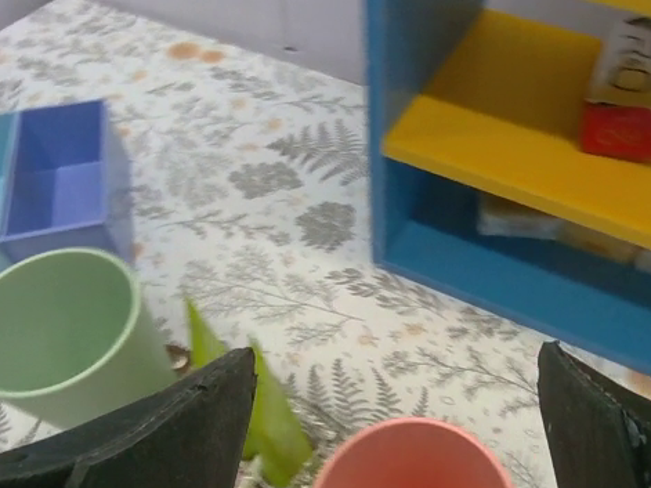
Align with the green cup: left or right? Answer in a sentence. Answer: To grasp the green cup, the jaws have to slide left.
In the direction the gripper is pointing, how far off is the green cup? Give it in inches. Answer in a sentence. Answer: In the gripper's forward direction, the gap from the tips to the green cup measures 4.1 inches.
